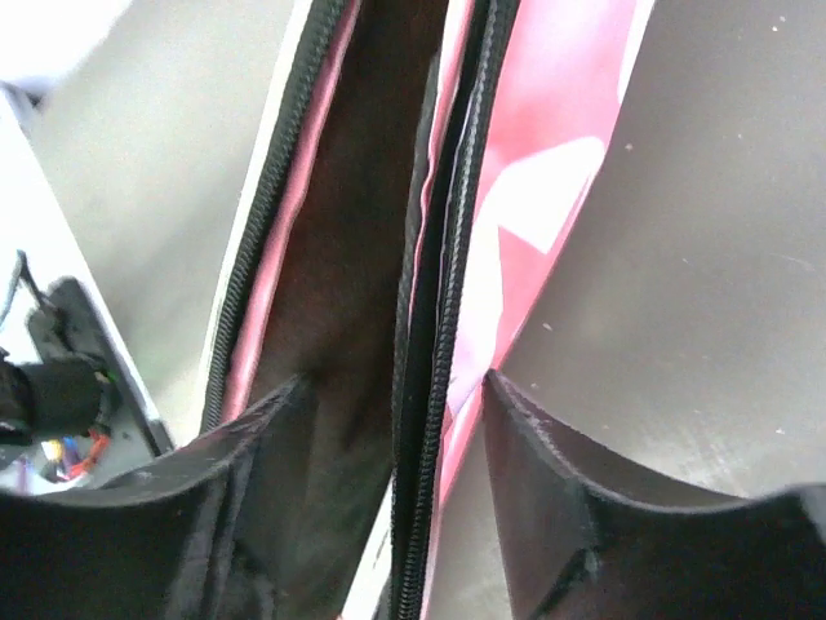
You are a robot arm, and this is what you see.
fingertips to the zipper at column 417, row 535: 45 mm
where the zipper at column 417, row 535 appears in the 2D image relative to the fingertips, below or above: below
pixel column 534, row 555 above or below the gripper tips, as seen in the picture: below
